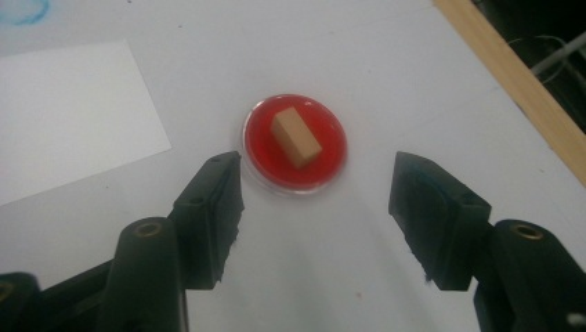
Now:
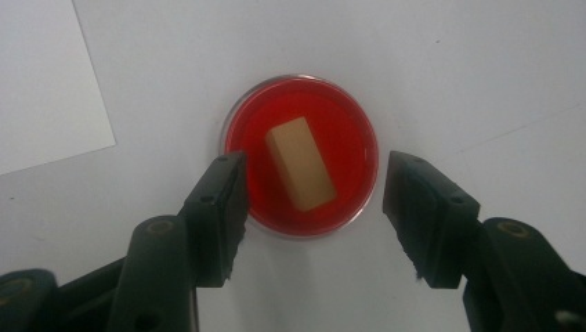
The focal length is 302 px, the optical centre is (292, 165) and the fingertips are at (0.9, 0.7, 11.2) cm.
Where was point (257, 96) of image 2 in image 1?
[261, 105]
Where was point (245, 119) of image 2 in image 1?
[256, 118]
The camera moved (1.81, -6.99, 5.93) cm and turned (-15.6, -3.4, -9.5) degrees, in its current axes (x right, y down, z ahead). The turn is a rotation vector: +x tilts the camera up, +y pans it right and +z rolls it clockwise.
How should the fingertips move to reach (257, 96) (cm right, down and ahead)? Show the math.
Same point in image 1: (261, 105)
Lens distortion: small
Corrected for the turn = (261, 105) rotated by (15.6, 3.4, 9.5) degrees = (295, 10)
Parallax in y = 10 − 96 = -86 px
Pixels from centre = 10 − 165 = -155 px
Depth = (focal length × move down − pixels from centre × move ahead) ÷ parallax = (302 × (-6.99) − (-155) × 5.93) ÷ (-86) = (-2110.98 − (-919.15)) ÷ (-86) = -1191.83 ÷ (-86) = 13.9 cm
Right of the camera = (x − centre x) × depth ÷ focal length = (257 − 292) × 13.9 ÷ 302 = -1.6 cm
Down from the camera = (y − centre y) × depth ÷ focal length = (96 − 165) × 13.9 ÷ 302 = -3.2 cm
From the fingertips = (right, down, depth) − fingertips = (-1.6, -3.2, 13.9) − (0.9, 0.7, 11.2) = (-2.5, -3.9, 2.7) cm
If I closed now, would that point be between the fingertips? no
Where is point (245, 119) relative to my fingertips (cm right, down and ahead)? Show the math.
Same point in image 1: (256, 118)
Lens distortion: small
Corrected for the turn = (256, 118) rotated by (15.6, 3.4, 9.5) degrees = (288, 24)
Parallax in y = 24 − 119 = -95 px
Pixels from centre = 24 − 165 = -141 px
Depth = (focal length × move down − pixels from centre × move ahead) ÷ parallax = (302 × (-6.99) − (-141) × 5.93) ÷ (-95) = (-2110.98 − (-836.13)) ÷ (-95) = -1274.85 ÷ (-95) = 13.4 cm
Right of the camera = (x − centre x) × depth ÷ focal length = (245 − 292) × 13.4 ÷ 302 = -2.1 cm
Down from the camera = (y − centre y) × depth ÷ focal length = (119 − 165) × 13.4 ÷ 302 = -2.0 cm
From the fingertips = (right, down, depth) − fingertips = (-2.1, -2.0, 13.4) − (0.9, 0.7, 11.2) = (-3.0, -2.7, 2.2) cm
If I closed now, would that point be between the fingertips? no
